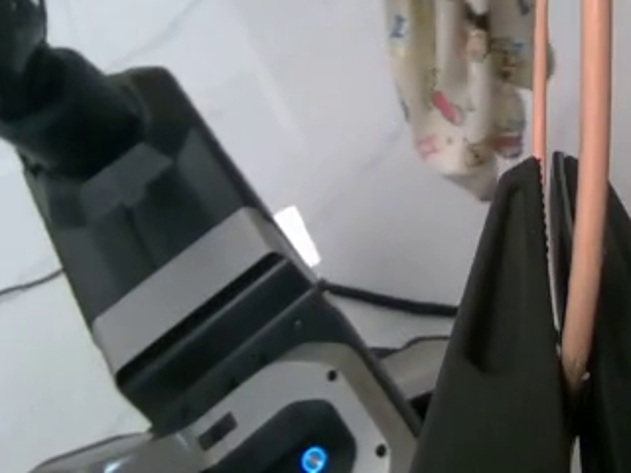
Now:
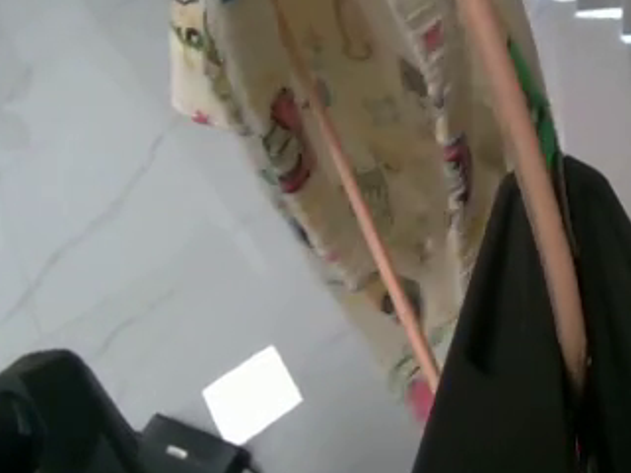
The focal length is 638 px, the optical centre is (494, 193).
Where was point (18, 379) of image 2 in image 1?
[130, 80]
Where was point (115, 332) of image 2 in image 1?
hidden
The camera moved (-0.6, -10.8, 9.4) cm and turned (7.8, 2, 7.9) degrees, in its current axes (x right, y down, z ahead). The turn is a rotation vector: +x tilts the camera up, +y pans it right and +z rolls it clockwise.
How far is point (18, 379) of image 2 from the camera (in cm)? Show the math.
In image 1: (130, 80)
Lens distortion: too large to triangulate
Depth: about 43.6 cm
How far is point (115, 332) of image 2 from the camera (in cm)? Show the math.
In image 1: hidden, so can't triangulate
Depth: about 126.3 cm
